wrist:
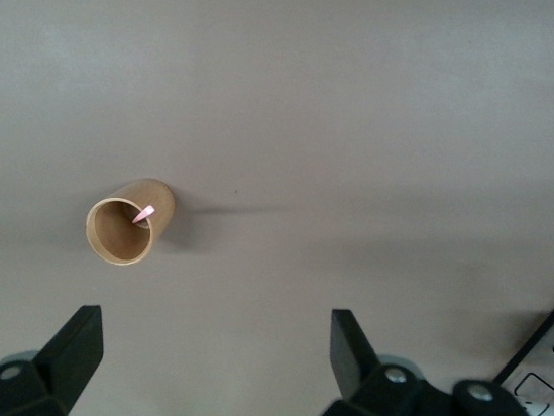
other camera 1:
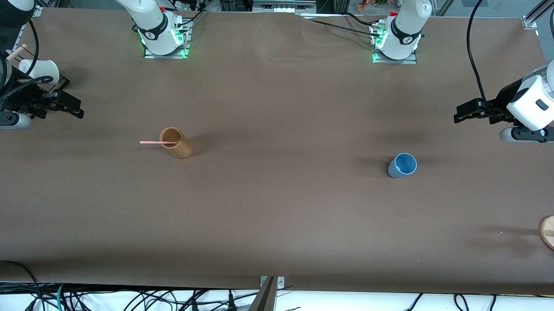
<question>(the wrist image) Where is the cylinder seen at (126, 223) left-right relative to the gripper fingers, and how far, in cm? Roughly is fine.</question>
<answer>Left: 15 cm.</answer>
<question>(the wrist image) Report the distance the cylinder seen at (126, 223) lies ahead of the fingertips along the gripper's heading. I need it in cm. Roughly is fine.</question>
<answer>37 cm.</answer>
